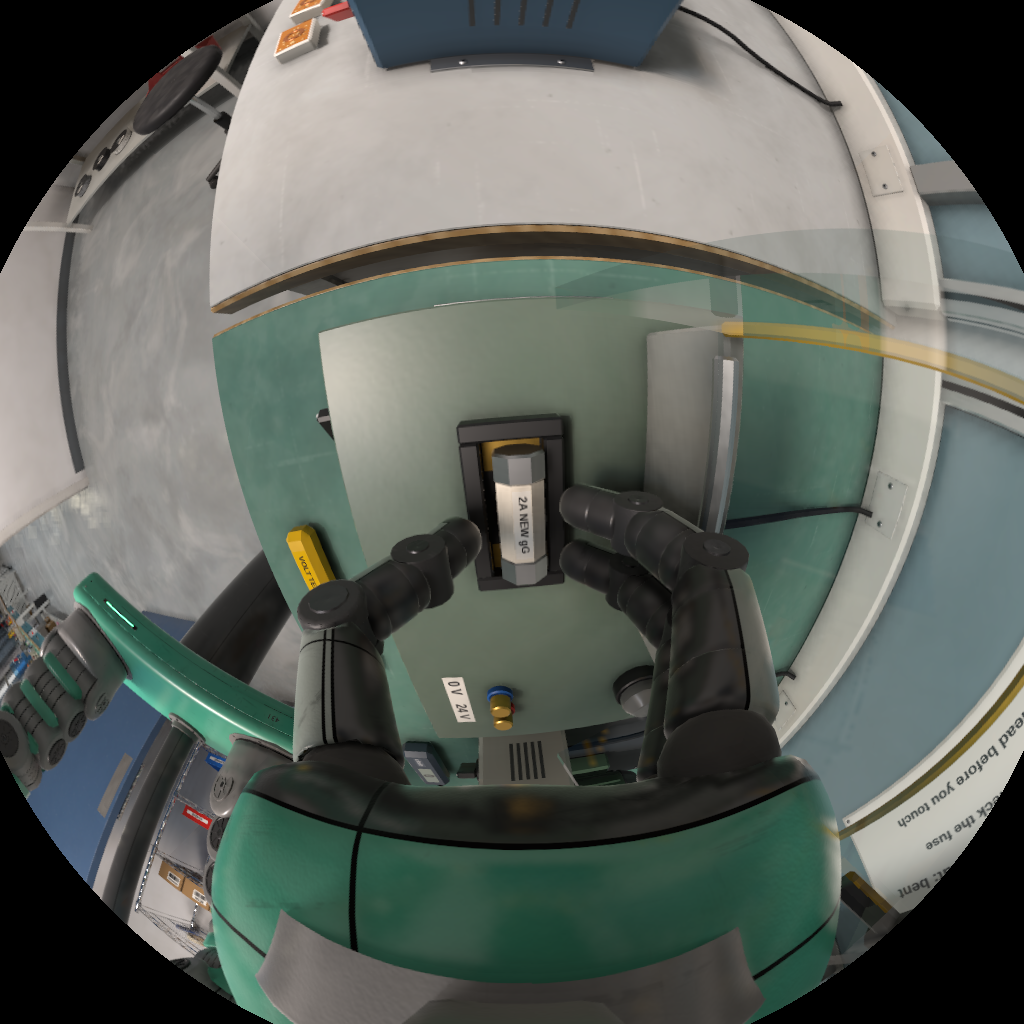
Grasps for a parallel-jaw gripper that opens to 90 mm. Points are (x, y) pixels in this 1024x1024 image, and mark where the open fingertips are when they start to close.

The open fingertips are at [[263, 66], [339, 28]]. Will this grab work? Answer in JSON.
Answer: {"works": true}

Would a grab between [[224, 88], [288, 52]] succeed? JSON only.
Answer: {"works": false, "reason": "finger_hits_object"}

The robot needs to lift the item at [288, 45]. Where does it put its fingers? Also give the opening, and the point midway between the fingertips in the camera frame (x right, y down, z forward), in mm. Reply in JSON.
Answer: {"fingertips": [[267, 58], [338, 27]], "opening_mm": 79, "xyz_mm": [-205, -458, 30]}

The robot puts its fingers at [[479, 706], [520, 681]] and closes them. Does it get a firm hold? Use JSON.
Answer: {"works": true}

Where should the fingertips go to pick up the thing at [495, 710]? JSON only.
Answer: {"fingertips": [[472, 691], [527, 698]]}

